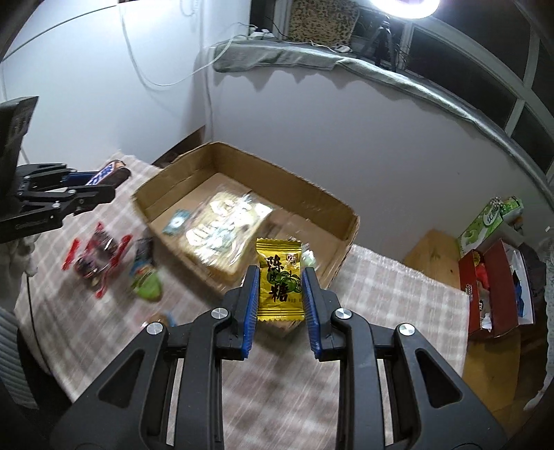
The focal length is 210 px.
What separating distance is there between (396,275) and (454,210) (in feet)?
1.833

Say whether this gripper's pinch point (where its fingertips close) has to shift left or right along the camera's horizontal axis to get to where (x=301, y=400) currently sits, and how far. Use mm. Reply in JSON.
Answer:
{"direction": "right", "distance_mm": 23}

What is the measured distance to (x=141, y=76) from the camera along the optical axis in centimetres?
38.6

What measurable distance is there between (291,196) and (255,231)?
80 mm

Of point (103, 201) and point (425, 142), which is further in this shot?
point (425, 142)

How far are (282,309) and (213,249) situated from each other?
14.3 cm

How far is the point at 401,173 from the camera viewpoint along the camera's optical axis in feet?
1.913

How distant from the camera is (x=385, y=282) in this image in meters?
0.254

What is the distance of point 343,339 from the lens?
6.5 centimetres

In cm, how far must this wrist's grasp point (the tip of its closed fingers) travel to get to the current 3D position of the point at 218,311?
5.9

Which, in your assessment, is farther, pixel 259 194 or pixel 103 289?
pixel 259 194

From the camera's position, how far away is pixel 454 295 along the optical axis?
0.780 ft

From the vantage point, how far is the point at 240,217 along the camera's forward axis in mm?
256

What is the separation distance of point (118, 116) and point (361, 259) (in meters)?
0.623

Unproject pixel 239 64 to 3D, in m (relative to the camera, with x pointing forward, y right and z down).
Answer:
(0.531, -0.119, -0.480)

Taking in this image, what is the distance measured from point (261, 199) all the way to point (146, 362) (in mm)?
293

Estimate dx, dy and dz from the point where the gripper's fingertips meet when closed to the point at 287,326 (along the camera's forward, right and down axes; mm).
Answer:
(29, 6, 52)

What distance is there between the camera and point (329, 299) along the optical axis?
0.088m

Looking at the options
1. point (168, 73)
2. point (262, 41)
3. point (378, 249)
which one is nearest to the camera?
point (168, 73)

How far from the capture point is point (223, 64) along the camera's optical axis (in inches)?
21.24

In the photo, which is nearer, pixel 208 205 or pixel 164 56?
pixel 208 205

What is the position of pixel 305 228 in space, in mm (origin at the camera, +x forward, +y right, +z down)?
(295, 38, 13)

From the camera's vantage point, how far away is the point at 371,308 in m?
0.230

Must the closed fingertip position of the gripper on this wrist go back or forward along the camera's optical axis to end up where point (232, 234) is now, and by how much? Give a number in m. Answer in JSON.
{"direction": "forward", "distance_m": 0.114}

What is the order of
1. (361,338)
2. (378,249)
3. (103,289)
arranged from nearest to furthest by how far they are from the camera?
1. (361,338)
2. (103,289)
3. (378,249)

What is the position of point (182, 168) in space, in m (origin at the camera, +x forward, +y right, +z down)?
(0.297, -0.145, -0.078)

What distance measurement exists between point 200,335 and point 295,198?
25.0 cm
